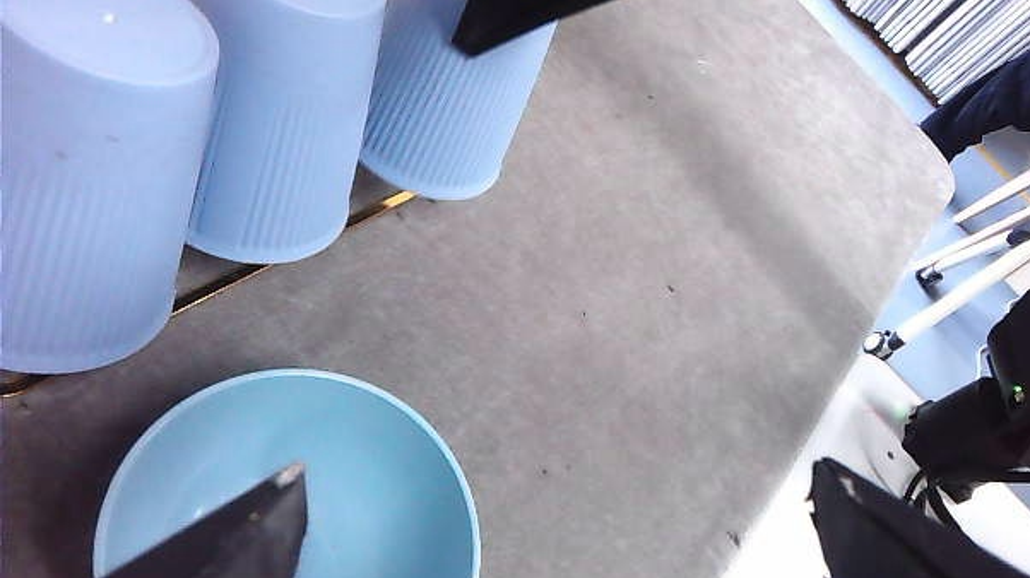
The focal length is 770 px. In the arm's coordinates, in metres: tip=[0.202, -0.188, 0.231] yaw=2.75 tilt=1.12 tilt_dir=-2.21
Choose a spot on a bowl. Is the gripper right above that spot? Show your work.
Bowl: pixel (454, 488)
Where the gripper would land: below the picture
Error right in the picture: about 0.032 m
Error up in the picture: about 0.078 m
Picture right, in the arm's axes = (cos(yaw), sin(yaw)) = (cos(2.75), sin(2.75)) = (-0.924, 0.382)
Picture up, in the arm's axes = (-sin(yaw), cos(yaw)) = (-0.382, -0.924)
Move = error right * picture right + error up * picture up = 0.032 * (-0.924, 0.382) + 0.078 * (-0.382, -0.924) = (-0.059, -0.060) m
New position = tip + move = (0.202, -0.188) + (-0.059, -0.060) = (0.143, -0.248) m
Distance to move = sqrt((-0.059)^2 + (-0.060)^2) = 0.084 m
Lined up (within 0.02 m)? 0.084 >= 0.02, so no
